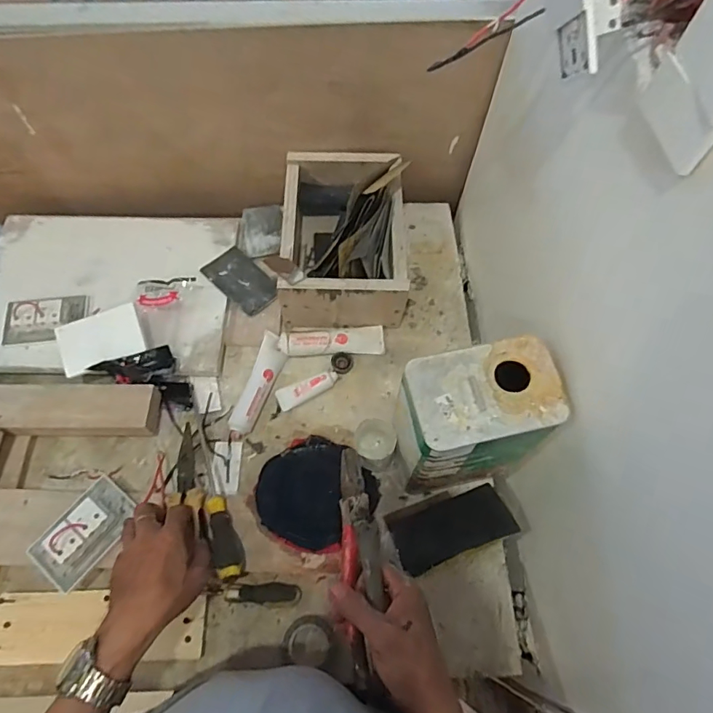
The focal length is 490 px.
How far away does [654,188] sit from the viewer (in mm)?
379

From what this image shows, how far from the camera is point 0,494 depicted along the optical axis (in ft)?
2.109

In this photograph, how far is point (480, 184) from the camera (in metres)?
0.825

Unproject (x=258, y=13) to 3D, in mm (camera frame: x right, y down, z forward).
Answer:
(-131, -460, 652)

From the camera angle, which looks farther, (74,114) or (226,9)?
(74,114)

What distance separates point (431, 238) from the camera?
2.972 ft

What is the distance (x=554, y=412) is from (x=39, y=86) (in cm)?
85.7

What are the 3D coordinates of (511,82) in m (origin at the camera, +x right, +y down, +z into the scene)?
(0.210, -0.372, 0.659)

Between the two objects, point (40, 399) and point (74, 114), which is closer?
point (40, 399)

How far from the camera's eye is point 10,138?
2.624 ft

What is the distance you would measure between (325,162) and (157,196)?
1.183 ft

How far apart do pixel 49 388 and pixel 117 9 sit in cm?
54.9

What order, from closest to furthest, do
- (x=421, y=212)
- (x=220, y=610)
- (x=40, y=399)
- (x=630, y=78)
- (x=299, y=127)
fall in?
(x=630, y=78) < (x=220, y=610) < (x=40, y=399) < (x=299, y=127) < (x=421, y=212)

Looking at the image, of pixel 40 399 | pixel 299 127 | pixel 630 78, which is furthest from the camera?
pixel 299 127

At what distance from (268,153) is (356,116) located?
0.160 meters

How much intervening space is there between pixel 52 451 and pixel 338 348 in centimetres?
45.7

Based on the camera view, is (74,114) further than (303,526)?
Yes

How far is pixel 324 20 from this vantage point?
2.119 feet

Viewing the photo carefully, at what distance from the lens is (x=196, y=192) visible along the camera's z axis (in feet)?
3.122

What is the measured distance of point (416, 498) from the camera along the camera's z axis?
699 millimetres

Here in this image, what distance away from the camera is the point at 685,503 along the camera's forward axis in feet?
1.358

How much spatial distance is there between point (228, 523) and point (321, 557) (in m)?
0.126

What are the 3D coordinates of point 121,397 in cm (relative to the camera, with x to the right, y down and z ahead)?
(-33.4, 5.8, 68.9)
